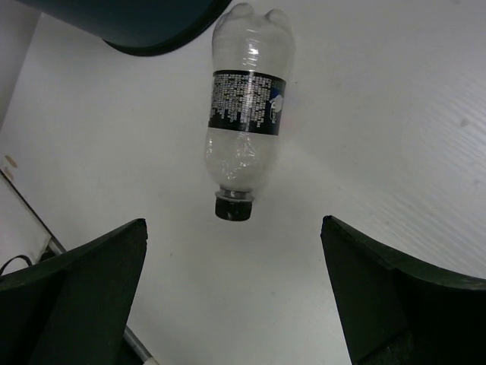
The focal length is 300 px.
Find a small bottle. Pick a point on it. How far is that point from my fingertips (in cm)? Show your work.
Where the fingertips would meet: at (233, 223), depth ≈ 14.9 cm
Small bottle: at (254, 46), depth ≈ 20.4 cm
Forward = object depth − fingertip depth = 20.4 − 14.9 = 5.5 cm
Right of the fingertips ≈ 1.2 cm
Down from the fingertips ≈ -11.4 cm
Straight-line distance = √(forward² + right² + down²) = √(5.5² + 1.2² + (-11.4)²) = 12.7 cm
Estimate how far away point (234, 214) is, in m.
0.236
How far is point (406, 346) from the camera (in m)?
0.071
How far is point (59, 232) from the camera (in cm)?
38.9
